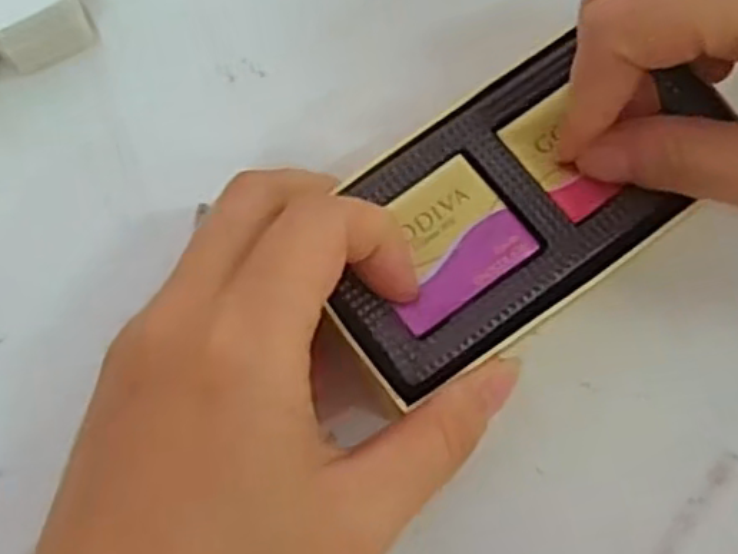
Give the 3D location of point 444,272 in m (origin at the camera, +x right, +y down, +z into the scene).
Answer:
(0.018, -0.002, 0.220)

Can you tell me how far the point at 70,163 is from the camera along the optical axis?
0.254 meters

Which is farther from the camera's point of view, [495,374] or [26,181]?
[26,181]

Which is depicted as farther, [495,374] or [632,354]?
[632,354]

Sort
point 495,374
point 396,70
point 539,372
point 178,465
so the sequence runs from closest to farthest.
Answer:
1. point 178,465
2. point 495,374
3. point 539,372
4. point 396,70

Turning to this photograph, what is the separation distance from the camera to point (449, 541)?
0.766 ft

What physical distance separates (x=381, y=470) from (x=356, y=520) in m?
0.012

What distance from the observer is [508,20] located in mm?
275

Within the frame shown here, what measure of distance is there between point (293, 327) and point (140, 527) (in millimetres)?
49

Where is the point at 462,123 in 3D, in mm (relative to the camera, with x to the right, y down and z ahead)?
(24, -41, 231)

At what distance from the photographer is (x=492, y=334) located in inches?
8.61

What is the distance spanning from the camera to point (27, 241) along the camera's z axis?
0.818 feet

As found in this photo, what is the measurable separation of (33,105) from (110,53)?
2.8 centimetres

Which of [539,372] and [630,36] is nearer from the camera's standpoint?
[630,36]

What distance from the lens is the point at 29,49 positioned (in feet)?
0.813

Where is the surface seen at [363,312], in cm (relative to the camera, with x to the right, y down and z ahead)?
(-0.2, 0.8, 21.6)

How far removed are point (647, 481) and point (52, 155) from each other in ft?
0.608

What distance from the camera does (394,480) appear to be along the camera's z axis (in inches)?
7.87

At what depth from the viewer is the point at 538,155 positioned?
0.233 m

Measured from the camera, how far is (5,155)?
0.825 feet

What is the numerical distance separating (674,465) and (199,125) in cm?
15.9

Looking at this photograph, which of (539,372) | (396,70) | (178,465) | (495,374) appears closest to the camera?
(178,465)

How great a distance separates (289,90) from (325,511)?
0.130 metres
